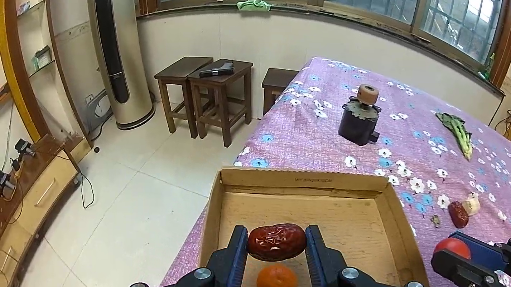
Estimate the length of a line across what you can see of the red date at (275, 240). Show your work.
Physical span ≈ 1.9 cm
Opposite edges: (273, 225), (279, 261)
Span in pixels = sqrt((279 - 273)^2 + (261 - 225)^2) = 36 px
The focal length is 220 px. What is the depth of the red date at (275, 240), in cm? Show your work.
Distance from the camera = focal length * physical span / span in pixels = 220 * 1.9 / 36 = 11.6 cm
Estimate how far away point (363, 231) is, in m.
0.23
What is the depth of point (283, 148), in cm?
31.0
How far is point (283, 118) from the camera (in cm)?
36.5
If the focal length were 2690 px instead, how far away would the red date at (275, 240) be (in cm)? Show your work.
Distance from the camera = focal length * physical span / span in pixels = 2690 * 1.9 / 36 = 142.0 cm
